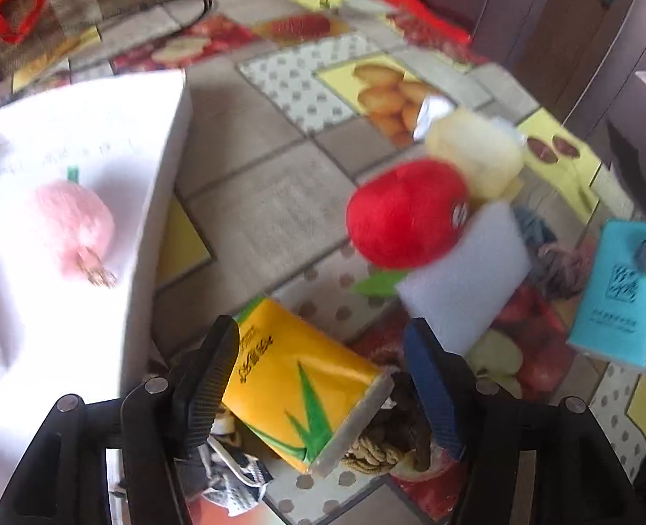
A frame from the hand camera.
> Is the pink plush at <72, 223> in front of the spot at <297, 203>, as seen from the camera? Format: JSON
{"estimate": true}
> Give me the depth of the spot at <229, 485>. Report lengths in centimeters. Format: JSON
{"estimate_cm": 11.0}
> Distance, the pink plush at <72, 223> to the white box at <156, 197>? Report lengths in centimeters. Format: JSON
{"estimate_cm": 5.1}
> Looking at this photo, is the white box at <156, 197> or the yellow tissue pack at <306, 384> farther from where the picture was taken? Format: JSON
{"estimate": "white box"}
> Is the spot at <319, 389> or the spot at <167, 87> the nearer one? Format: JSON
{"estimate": "spot at <319, 389>"}
